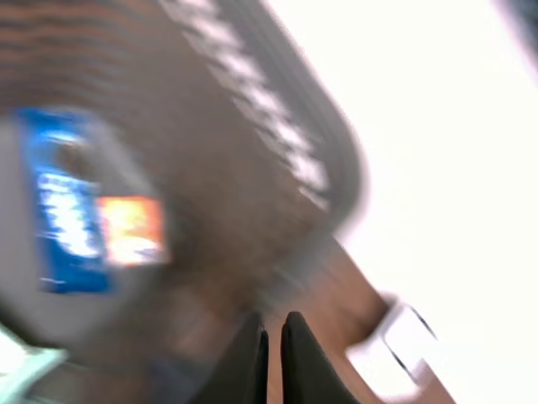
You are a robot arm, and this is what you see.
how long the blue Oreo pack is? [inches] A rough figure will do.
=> 7 in.
